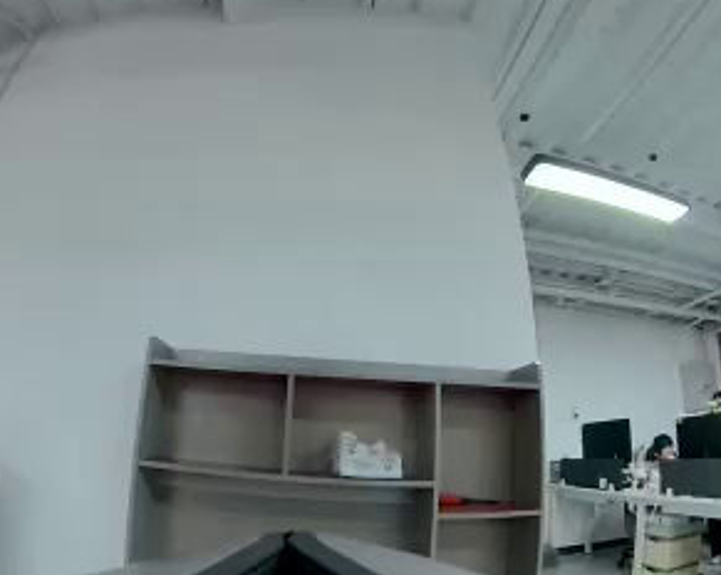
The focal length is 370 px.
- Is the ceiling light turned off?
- No, the ceiling light is on.
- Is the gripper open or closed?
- The gripper looks closed, as the dark tips at the bottom edge appear to meet, though only a little of it is in view.
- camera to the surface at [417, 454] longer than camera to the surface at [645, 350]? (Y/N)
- N.
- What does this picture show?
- It shows an office with a mostly empty shelf unit against a tall white wall, and desks with monitors in the background on the right.
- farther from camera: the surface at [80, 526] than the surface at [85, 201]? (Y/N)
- N.
